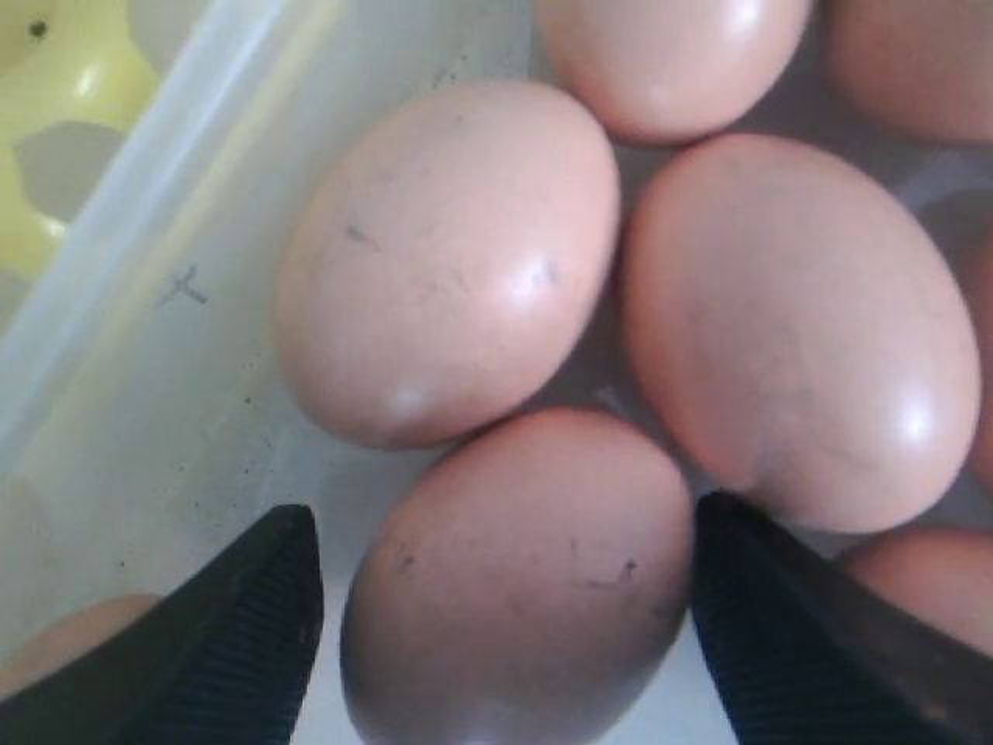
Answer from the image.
tip-to-yellow tray at (38, 93) offset - 6.3 centimetres left, then 6.9 centimetres up, then 0.9 centimetres forward.
